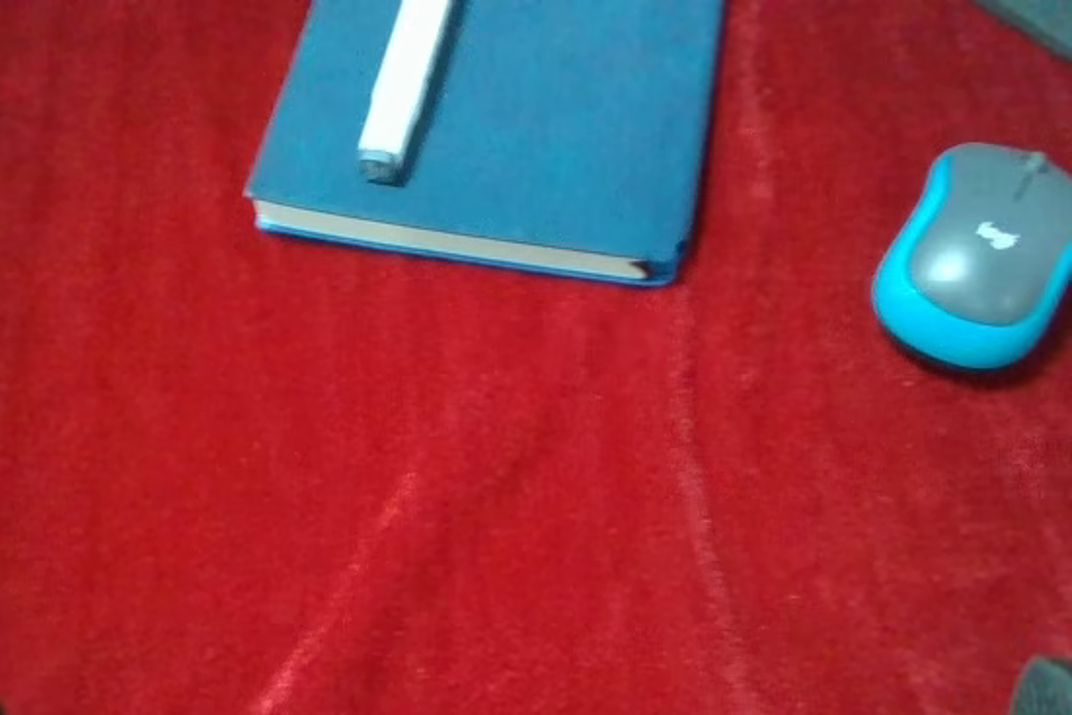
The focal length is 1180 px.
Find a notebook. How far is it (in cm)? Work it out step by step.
Position in the image: (558, 147)
Opposite edges: (282, 92), (703, 145)
Span in the image = sqrt((703 - 282)**2 + (145 - 92)**2) = 424 px
Actual span ~ 15.7 cm
Distance from the camera = focal length * actual span / span in the image = 1180 * 15.7 / 424 = 43.7 cm
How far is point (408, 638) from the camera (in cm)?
36.5
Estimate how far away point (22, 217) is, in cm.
44.6
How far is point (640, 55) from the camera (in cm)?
45.3
